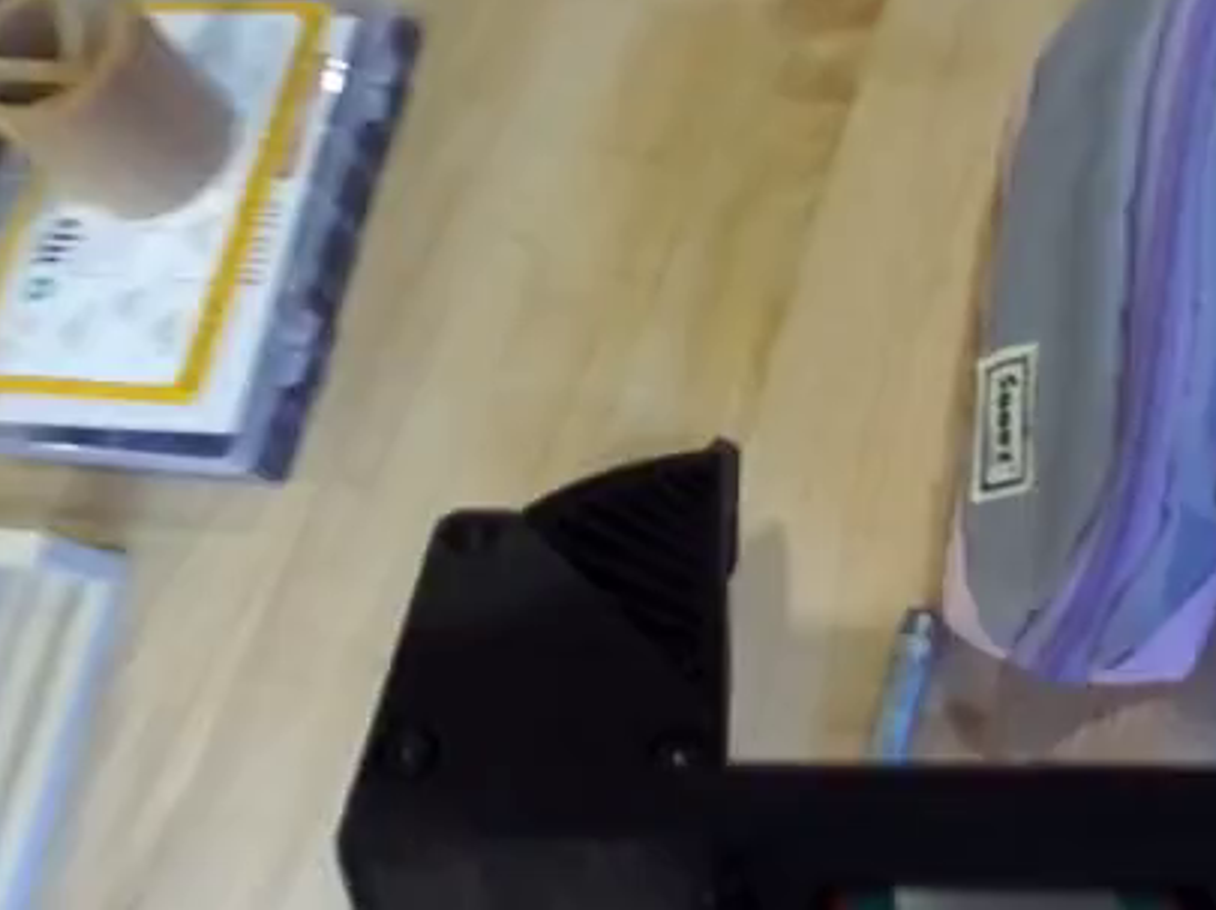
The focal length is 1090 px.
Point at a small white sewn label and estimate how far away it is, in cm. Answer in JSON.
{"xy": [1007, 367], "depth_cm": 29.5}
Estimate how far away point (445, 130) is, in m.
0.41
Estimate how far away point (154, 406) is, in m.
0.35
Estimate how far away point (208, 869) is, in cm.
33.1
